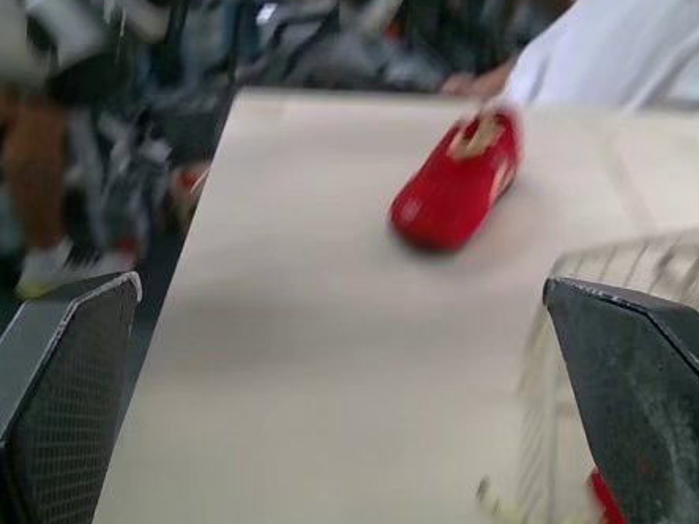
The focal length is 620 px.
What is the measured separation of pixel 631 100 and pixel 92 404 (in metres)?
0.973

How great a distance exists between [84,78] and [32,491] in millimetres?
369

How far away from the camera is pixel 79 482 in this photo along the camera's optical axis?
7.2 cm

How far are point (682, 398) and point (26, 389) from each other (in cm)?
7.1

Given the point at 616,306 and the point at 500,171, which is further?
the point at 500,171

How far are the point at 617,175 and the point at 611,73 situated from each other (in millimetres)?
466

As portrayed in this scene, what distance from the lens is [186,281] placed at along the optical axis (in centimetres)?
45.2

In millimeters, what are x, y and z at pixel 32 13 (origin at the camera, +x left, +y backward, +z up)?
(186, -349, 146)

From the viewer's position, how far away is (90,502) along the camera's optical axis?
76mm

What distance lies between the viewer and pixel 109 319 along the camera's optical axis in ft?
0.273

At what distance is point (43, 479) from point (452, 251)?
0.431 meters

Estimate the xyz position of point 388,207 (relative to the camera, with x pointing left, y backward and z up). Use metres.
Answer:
(-0.032, -0.526, 0.046)

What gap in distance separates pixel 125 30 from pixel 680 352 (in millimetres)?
383

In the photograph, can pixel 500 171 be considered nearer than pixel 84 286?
No

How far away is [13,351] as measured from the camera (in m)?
0.065

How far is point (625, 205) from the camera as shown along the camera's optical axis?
52.4 cm

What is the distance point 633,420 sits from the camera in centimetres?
7.9

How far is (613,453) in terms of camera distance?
8.4 cm

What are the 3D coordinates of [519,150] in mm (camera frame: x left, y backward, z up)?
(-153, -571, 101)

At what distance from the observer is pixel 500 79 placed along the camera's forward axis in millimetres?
1121
